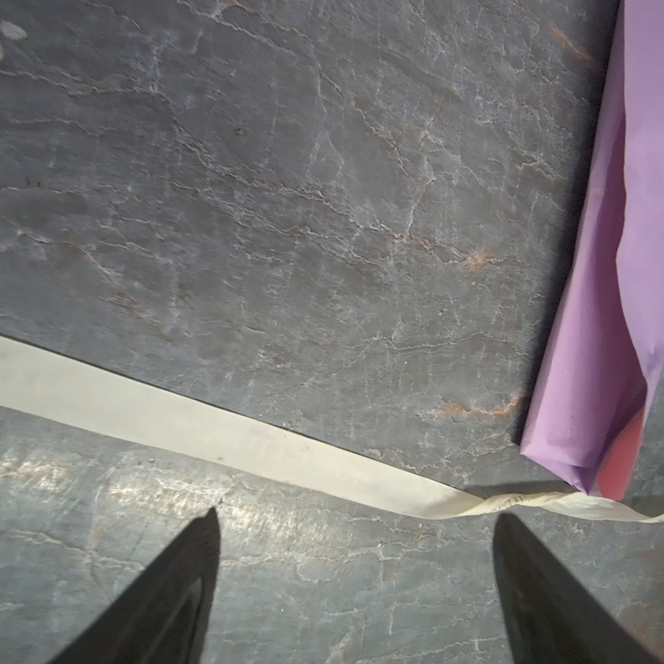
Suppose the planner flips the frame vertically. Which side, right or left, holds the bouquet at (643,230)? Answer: Right
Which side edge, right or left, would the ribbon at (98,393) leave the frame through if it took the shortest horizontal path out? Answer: Left
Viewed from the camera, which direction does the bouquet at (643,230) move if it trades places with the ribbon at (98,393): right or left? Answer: Left
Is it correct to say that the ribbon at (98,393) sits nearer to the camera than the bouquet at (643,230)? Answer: Yes
